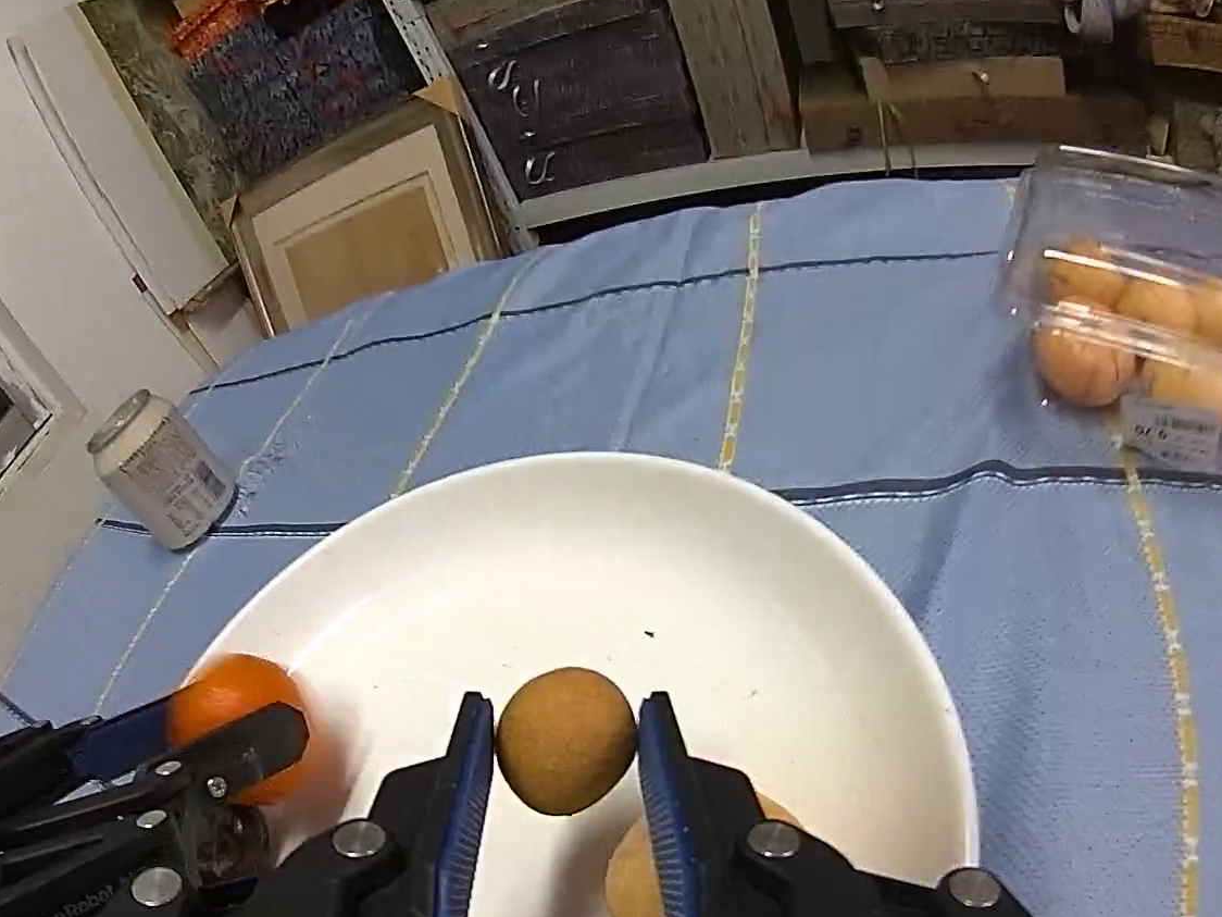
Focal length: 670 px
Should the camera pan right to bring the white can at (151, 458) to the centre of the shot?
No.
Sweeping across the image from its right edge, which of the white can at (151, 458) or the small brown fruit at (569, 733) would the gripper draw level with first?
The small brown fruit.
